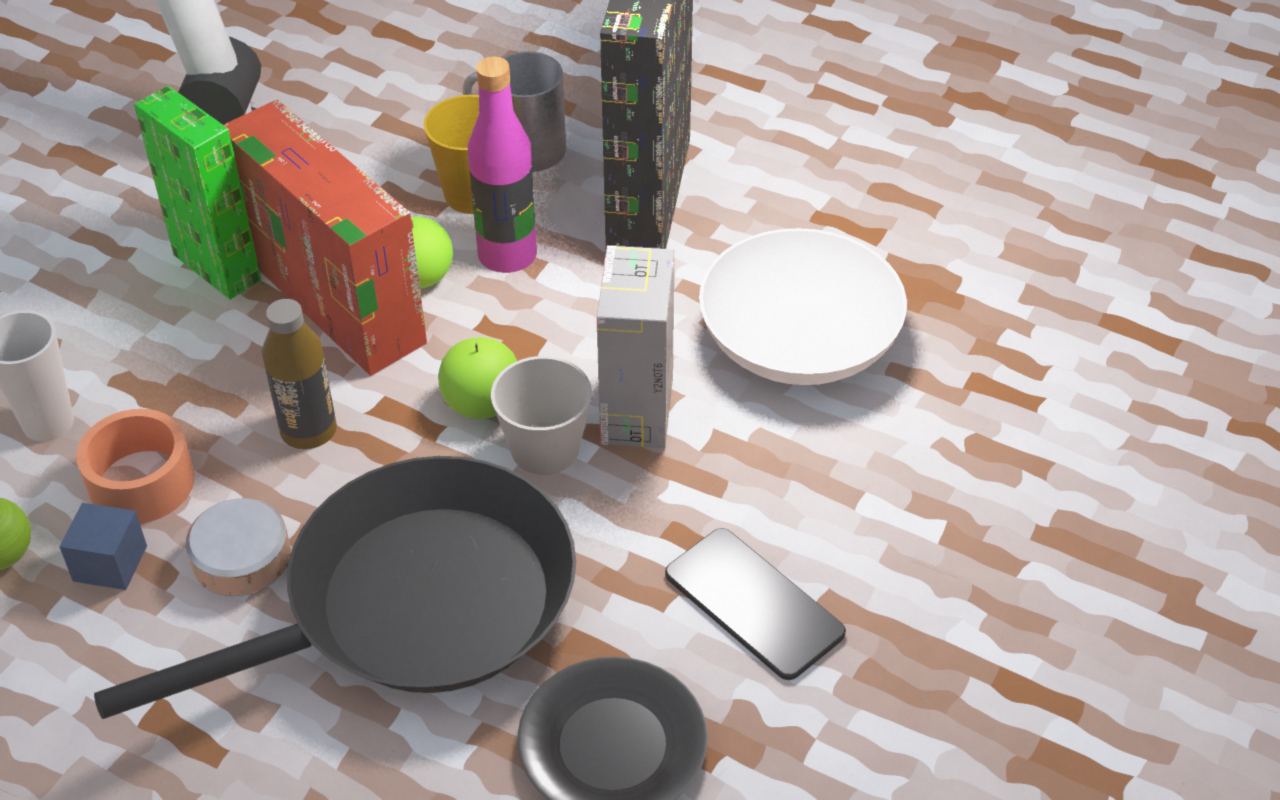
The camera is separated from the box @ column 635, row 346 by 1.57 m.
The estimated distance from the bowl @ column 802, row 305 to the box @ column 635, row 346 is 0.27 m.
The photo places the can @ column 238, row 547 at a depth of 1.55 m.
Seen from the camera, the bowl @ column 802, row 305 lies at a depth of 1.78 m.
The depth of the cup @ column 34, row 375 is 1.60 m.
The spot at pixel column 620, row 345 lies at roughly 1.57 m from the camera.
The range from the camera to the spot at pixel column 88, row 429 is 1.68 m.
The depth of the spot at pixel column 550, row 152 is 1.91 m.
